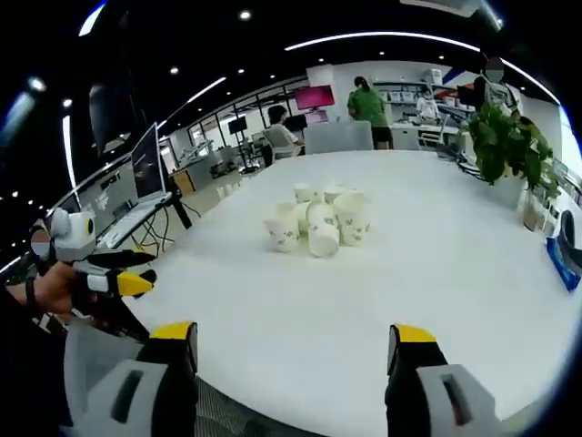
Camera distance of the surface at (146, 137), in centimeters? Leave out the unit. 43.9
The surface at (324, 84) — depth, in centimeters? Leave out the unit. 342.5
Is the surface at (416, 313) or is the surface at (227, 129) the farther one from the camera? surface at (227, 129)
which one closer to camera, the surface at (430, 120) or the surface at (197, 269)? surface at (197, 269)
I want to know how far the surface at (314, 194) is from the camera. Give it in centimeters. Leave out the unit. 43.3
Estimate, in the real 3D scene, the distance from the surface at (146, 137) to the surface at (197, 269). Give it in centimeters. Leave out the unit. 48.5
